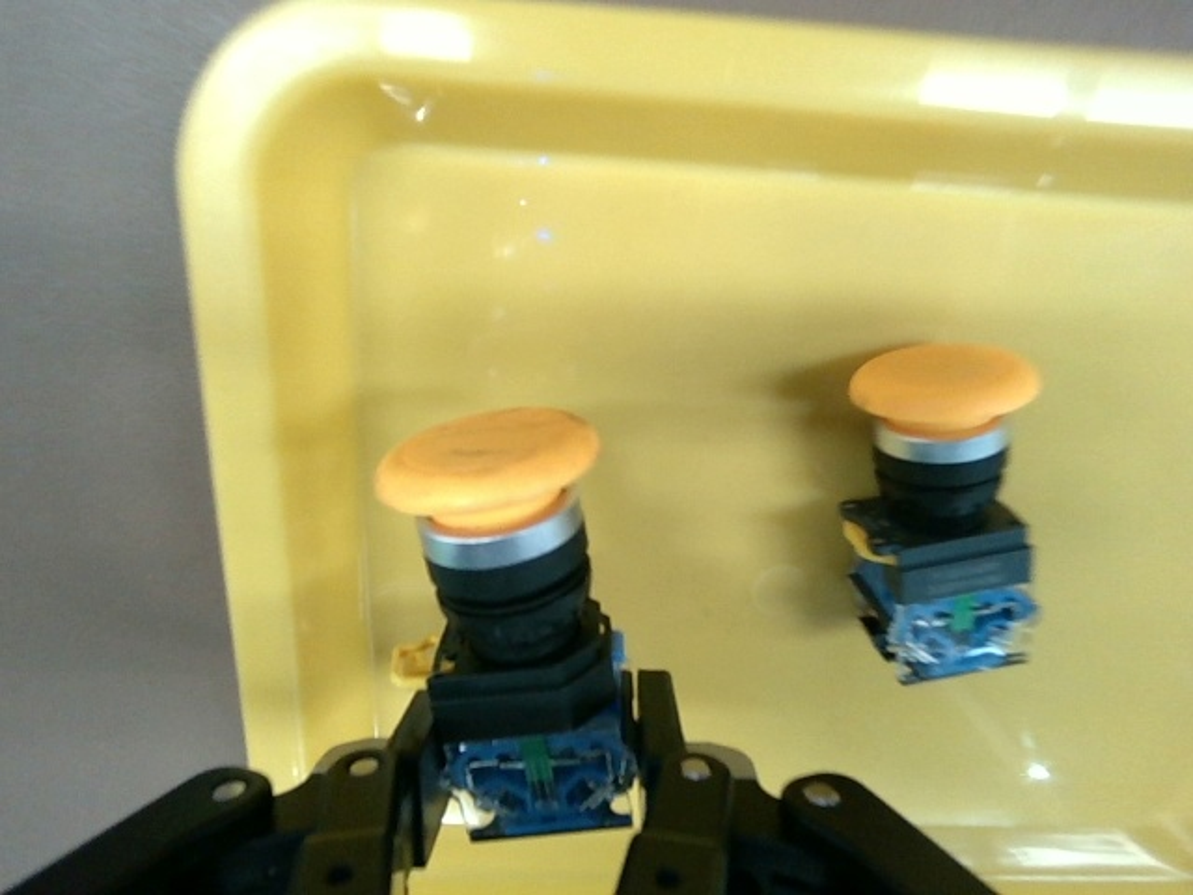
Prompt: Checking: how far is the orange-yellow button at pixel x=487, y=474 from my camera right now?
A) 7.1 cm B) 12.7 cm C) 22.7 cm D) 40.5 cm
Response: B

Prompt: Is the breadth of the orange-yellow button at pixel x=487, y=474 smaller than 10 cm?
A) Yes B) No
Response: A

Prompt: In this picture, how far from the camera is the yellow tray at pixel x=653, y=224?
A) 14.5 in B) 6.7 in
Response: B

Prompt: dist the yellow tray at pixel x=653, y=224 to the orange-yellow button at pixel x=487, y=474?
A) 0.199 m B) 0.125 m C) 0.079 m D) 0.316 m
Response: C

